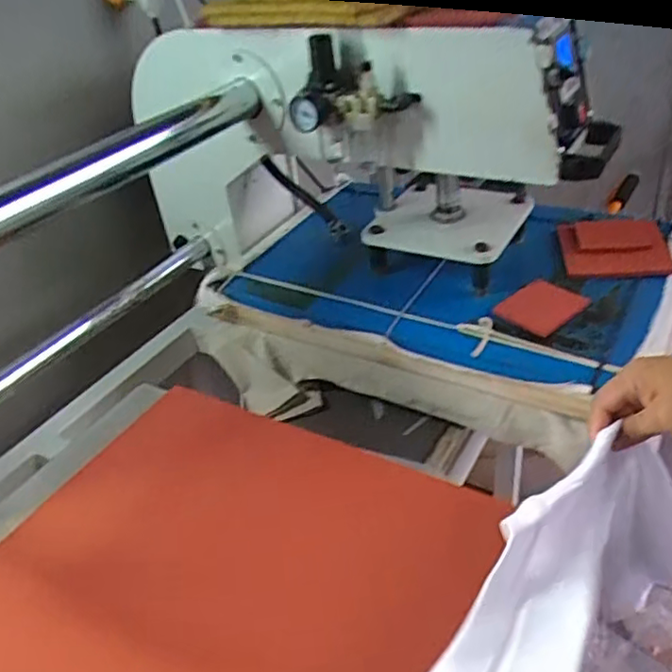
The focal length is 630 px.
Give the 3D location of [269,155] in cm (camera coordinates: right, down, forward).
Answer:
(-9.6, -26.1, 90.3)

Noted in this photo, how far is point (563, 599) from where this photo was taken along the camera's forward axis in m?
0.44

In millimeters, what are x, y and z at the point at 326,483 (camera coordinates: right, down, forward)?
(-11, 164, 696)

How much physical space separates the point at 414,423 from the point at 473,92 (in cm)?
41.8

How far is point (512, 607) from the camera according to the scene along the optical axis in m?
0.44

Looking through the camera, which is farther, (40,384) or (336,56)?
(40,384)

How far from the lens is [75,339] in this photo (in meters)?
0.85

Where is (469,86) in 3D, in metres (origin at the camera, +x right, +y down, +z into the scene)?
(0.157, -0.293, 0.734)

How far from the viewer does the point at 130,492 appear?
25.18 inches

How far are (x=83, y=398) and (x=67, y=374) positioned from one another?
7.0cm

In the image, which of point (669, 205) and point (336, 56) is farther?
point (669, 205)

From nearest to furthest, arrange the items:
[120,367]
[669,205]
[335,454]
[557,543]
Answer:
[557,543] → [335,454] → [120,367] → [669,205]

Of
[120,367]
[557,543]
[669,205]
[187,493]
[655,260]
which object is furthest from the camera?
[669,205]

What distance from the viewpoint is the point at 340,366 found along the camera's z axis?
84.7 cm

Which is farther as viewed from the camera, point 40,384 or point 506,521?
point 40,384

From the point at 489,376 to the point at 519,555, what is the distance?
0.998ft

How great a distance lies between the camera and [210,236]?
1024mm

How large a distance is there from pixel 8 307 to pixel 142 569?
0.59m

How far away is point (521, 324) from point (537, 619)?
0.40m

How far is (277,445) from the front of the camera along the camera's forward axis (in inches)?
28.14

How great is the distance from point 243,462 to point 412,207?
449 millimetres

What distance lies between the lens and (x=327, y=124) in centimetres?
73.4

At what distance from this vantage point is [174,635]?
536 millimetres
